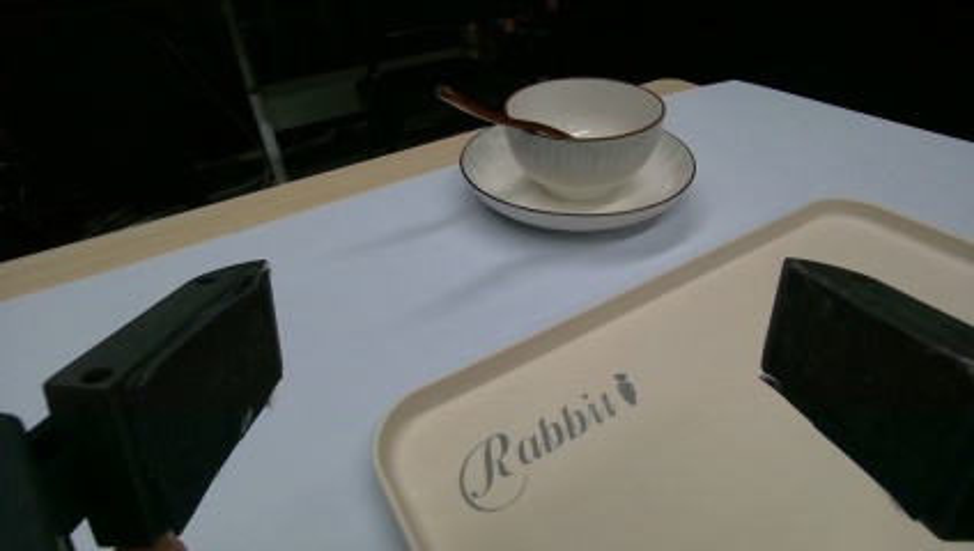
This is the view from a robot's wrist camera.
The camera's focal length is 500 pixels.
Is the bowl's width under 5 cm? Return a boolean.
false
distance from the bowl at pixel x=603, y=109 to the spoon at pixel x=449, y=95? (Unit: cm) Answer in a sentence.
Between the bowl at pixel x=603, y=109 and the spoon at pixel x=449, y=95, the distance is 17.2 cm.
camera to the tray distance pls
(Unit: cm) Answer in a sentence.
Seen from the camera, the tray lies at a depth of 22.9 cm.
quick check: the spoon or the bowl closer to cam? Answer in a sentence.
Comparing how far the spoon and the bowl are from the camera, the nearer is the spoon.
